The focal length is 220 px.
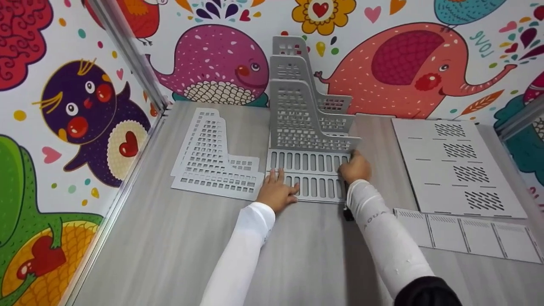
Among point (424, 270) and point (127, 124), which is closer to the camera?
point (424, 270)

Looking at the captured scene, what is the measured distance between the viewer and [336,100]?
729 mm

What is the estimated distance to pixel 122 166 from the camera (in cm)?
69.0

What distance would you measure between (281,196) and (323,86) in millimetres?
377

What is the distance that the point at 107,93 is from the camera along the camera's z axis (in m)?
0.60

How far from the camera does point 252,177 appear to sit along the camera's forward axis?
0.64 meters

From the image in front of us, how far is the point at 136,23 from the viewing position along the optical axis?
592 mm

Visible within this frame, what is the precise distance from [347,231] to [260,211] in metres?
0.25

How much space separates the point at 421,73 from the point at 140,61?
82.9cm

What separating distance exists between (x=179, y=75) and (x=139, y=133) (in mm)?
241

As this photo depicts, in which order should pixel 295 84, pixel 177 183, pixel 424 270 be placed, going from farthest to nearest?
1. pixel 177 183
2. pixel 295 84
3. pixel 424 270

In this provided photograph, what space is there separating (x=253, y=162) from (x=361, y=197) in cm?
31.8

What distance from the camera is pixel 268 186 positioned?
1.826ft

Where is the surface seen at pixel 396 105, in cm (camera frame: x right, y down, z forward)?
(40.9, -14.3, 72.8)

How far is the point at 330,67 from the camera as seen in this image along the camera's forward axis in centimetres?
64.0

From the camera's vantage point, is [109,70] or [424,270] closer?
[424,270]

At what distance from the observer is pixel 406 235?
0.38 metres

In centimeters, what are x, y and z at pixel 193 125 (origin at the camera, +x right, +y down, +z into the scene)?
(-26.8, -7.9, 74.7)

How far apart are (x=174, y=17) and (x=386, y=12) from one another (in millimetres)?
520

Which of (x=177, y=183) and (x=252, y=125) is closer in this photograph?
(x=177, y=183)

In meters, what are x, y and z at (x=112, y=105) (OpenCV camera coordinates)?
(-0.451, -0.122, 0.624)

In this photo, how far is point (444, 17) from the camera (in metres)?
0.50

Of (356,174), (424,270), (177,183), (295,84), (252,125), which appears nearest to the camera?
(424,270)
